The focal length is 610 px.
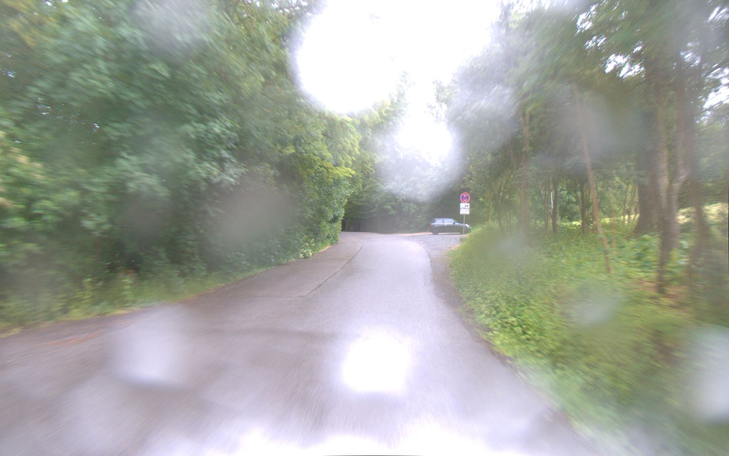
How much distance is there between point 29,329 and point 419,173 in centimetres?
6027

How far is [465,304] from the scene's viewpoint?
1446cm

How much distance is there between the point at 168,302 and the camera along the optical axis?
40.5ft

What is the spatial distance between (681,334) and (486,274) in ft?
31.7

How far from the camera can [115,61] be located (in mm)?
11779

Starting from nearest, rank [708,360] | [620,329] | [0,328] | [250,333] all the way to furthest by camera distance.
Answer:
[708,360] < [620,329] < [250,333] < [0,328]

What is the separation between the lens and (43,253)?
34.5ft

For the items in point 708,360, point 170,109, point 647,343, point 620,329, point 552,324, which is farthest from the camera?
point 170,109

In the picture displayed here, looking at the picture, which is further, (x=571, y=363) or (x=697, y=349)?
(x=571, y=363)

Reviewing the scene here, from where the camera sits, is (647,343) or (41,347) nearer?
(647,343)

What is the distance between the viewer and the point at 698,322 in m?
6.58

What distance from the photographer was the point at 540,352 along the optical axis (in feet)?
29.9

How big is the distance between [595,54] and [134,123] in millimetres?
8961

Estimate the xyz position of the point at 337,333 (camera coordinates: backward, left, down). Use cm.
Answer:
(-909, 48, 154)

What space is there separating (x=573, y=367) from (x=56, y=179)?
29.5ft

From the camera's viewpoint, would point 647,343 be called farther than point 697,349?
Yes

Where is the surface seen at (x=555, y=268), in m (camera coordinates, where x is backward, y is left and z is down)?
(-12.08, -3.65, 0.83)

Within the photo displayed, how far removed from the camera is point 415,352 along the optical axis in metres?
7.98

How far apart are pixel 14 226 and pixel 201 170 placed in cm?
335

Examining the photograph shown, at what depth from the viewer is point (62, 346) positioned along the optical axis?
28.8ft

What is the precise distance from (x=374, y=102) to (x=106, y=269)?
1992cm

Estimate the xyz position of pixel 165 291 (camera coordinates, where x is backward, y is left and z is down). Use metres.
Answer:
(-12.75, 4.26, 1.33)

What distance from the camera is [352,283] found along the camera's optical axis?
16.5 meters
